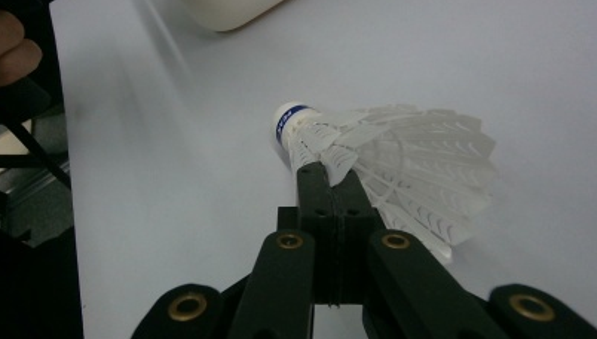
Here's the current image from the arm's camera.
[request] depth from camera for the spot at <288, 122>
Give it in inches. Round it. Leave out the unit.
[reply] 7
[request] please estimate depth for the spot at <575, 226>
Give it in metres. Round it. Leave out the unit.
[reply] 0.12
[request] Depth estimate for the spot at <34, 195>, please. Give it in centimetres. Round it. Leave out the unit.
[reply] 125
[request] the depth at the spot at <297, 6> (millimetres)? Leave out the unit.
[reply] 249
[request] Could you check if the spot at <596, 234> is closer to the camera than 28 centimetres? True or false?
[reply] true
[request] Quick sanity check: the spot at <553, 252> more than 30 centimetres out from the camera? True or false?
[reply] false
